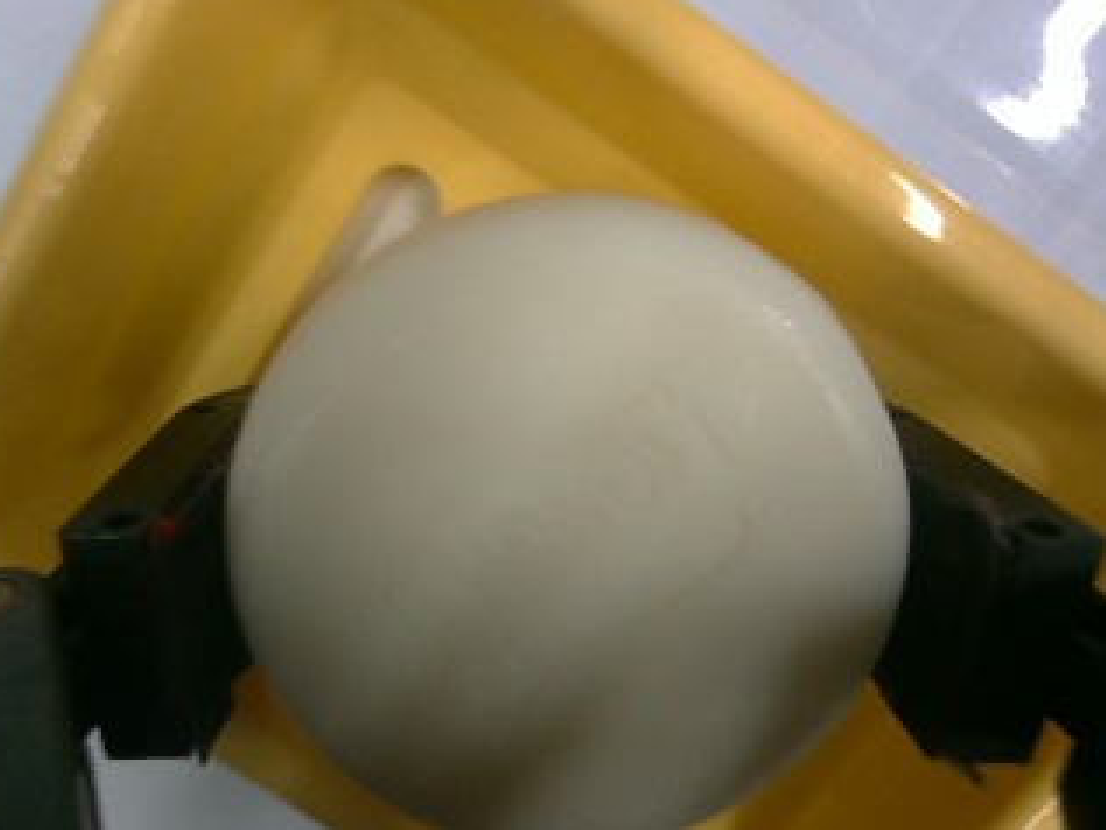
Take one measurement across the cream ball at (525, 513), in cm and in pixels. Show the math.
Real span ≈ 6.5 cm
Endpoints: (229, 513), (904, 513)
Apparent span = 904 - 229 = 675 px
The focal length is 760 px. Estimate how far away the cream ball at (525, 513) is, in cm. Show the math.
Distance from the camera = focal length · real span / apparent span = 760 · 6.5 / 675 = 7.3 cm
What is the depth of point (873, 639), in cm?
7.4
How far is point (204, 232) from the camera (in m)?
0.107
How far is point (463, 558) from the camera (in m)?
0.069
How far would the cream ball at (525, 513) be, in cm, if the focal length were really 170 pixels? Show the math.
Distance from the camera = focal length · real span / apparent span = 170 · 6.5 / 675 = 1.6 cm
